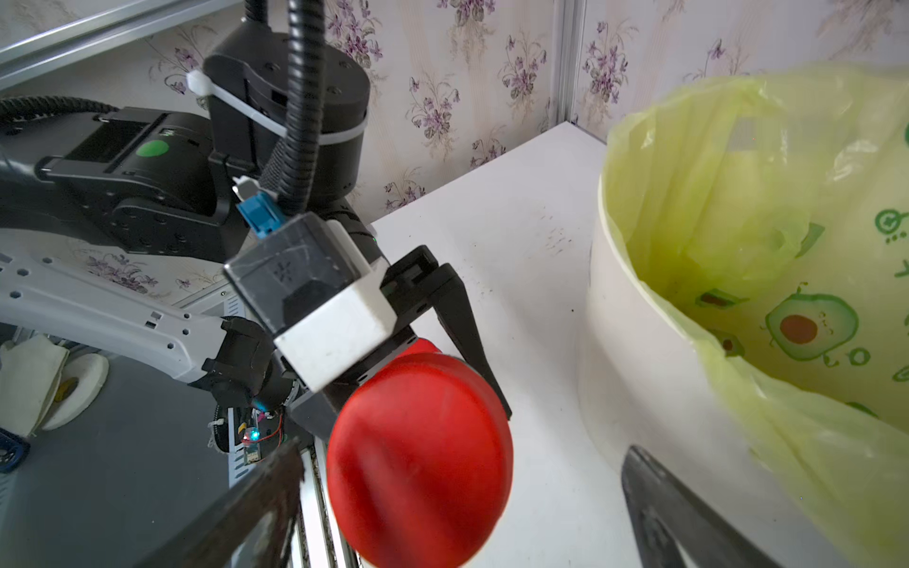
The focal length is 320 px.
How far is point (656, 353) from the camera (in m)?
0.164
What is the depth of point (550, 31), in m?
0.672
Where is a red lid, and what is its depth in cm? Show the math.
Pixel: (421, 454)
Edges: (327, 460), (512, 460)
Span in the image = 512 - 327 = 185 px
True span ~ 6.6 cm
Distance from the camera = focal length * true span / span in the image = 320 * 6.6 / 185 = 11.4 cm
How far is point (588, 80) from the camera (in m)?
0.702
